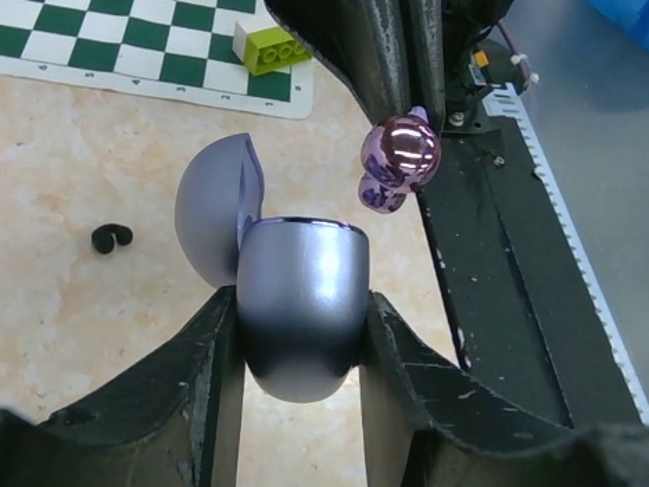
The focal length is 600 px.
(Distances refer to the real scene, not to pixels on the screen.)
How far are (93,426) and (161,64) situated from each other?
480mm

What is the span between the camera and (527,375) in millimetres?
418

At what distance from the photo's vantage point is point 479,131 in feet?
1.751

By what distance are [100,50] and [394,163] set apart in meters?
0.439

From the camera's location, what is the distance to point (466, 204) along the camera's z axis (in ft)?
1.608

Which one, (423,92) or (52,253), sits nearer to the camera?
(423,92)

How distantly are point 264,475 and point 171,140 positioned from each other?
0.257m

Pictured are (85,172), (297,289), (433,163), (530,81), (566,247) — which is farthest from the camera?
(530,81)

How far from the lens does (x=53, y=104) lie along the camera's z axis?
0.453 metres

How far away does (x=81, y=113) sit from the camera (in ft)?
1.493

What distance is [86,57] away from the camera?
1.599ft

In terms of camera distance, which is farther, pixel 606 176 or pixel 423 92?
pixel 606 176

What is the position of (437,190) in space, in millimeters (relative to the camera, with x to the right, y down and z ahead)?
(92, -43, 492)

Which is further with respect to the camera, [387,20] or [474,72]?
[474,72]

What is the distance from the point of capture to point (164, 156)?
0.451 m

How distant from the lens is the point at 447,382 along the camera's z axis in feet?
0.295

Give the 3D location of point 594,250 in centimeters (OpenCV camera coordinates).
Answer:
(21.8, 0.5, 49.3)

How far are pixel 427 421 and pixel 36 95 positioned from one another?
0.469m

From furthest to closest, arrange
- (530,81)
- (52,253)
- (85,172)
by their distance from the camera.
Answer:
(530,81)
(85,172)
(52,253)

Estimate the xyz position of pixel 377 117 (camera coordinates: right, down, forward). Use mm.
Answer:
(14, -32, 154)

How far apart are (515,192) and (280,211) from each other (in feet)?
0.663

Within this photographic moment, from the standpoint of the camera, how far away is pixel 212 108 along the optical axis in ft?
1.605

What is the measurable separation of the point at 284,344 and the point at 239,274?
1.7 centimetres
